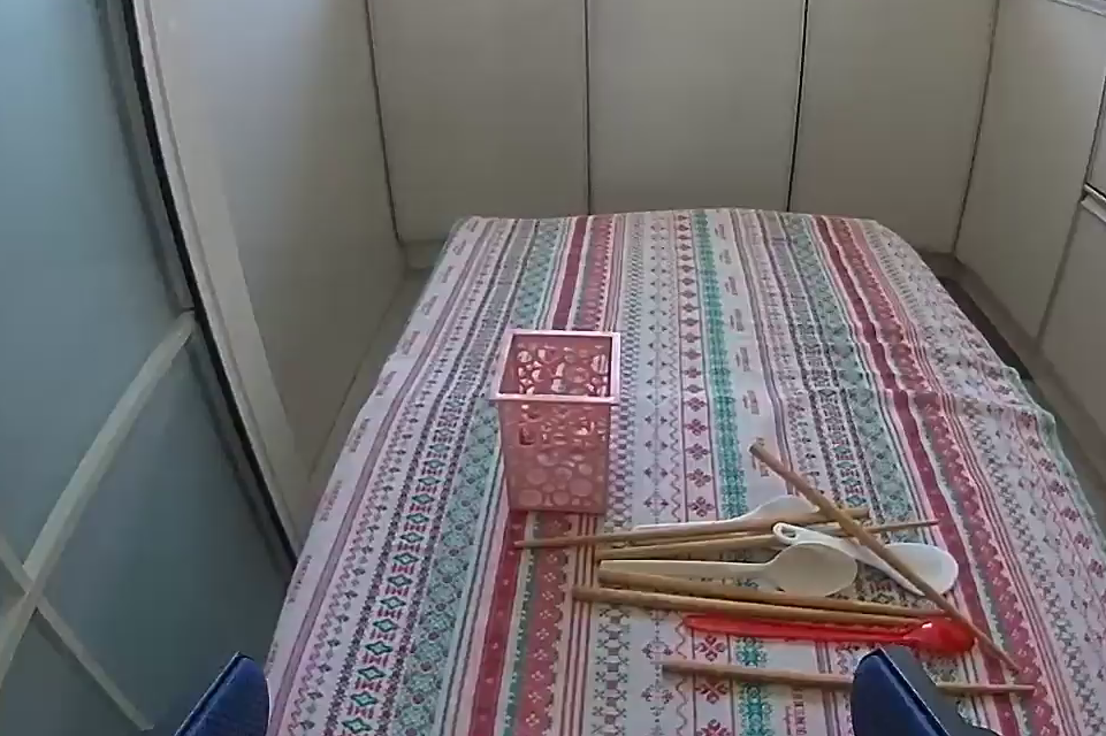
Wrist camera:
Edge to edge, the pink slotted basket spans 2.7 in.
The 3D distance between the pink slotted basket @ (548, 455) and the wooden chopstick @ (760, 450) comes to 6.3 in.
